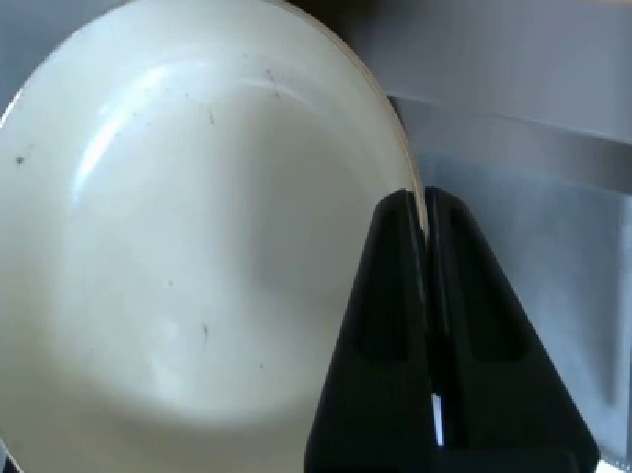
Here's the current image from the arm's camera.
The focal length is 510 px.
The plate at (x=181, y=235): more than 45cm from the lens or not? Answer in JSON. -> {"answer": false}
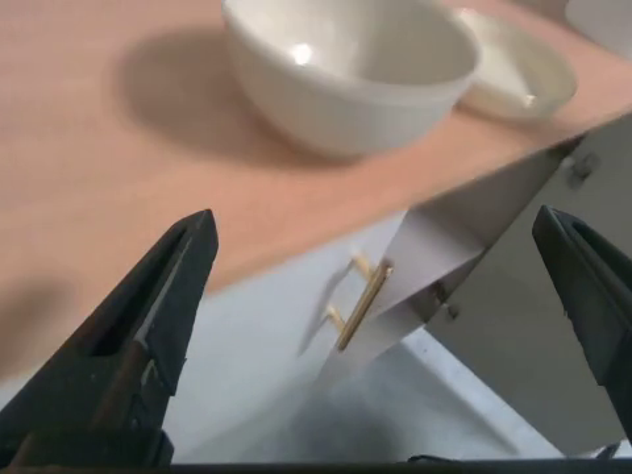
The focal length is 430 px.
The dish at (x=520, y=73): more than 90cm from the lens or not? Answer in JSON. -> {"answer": false}
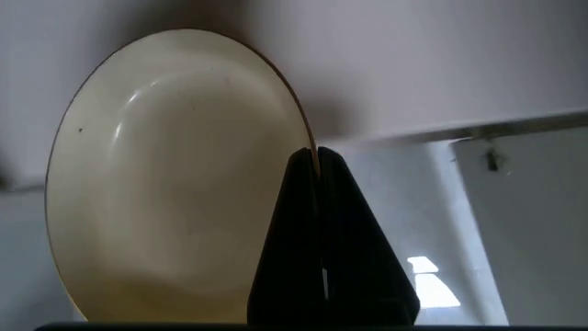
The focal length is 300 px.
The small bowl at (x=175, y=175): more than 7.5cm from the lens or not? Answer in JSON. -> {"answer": true}
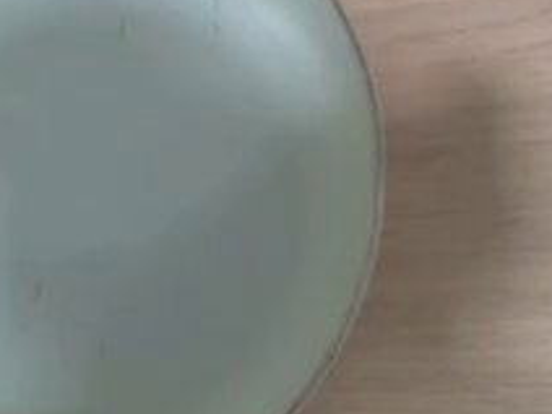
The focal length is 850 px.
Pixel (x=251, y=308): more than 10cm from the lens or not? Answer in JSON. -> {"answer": true}
